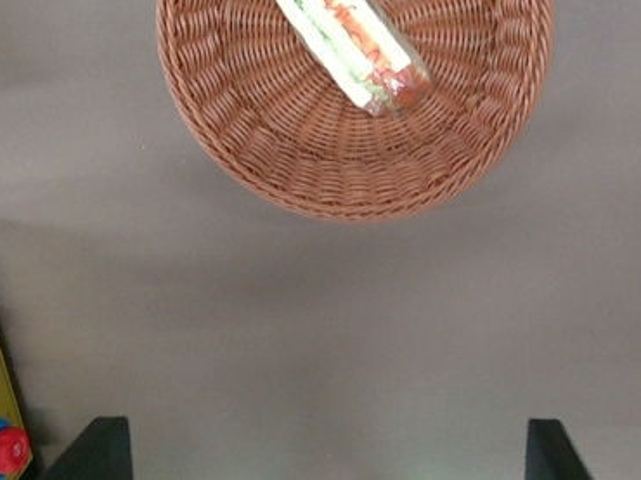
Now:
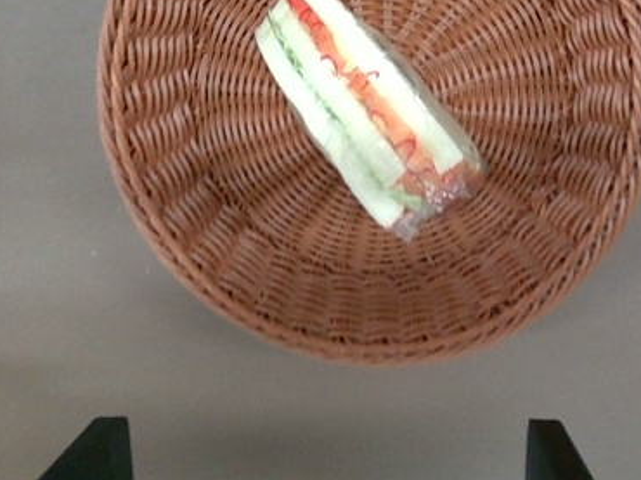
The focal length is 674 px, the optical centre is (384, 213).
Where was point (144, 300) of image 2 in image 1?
[182, 183]
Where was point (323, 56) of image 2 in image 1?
out of view
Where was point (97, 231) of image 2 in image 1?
[147, 130]
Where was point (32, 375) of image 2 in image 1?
[95, 242]
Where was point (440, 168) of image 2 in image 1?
[396, 69]
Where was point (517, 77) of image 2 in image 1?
[454, 13]
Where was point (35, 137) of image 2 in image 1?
[100, 59]
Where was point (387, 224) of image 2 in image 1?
[361, 106]
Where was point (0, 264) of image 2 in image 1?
[73, 156]
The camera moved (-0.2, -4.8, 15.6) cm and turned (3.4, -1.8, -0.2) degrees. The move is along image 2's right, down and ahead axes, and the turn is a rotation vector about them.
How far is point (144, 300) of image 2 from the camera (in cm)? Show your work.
In image 1: (182, 183)
Lens distortion: small
Corrected for the turn = (182, 183) rotated by (-3.4, 1.8, 0.2) degrees = (205, 222)
Disparity in y = 222 - 300 = -78 px
Pixels from centre = 222 - 213 = 9 px
Depth = (focal length * move down - pixels from centre * move ahead) / disparity = (674 * (-4.8) - 9 * 15.6) / (-78) = (-3235.2 - 140.4) / (-78) = -3375.6 / (-78) = 43.3 cm
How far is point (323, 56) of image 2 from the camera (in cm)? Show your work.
In image 1: out of view, so can't triangulate
Estimated depth ≈ 32.2 cm
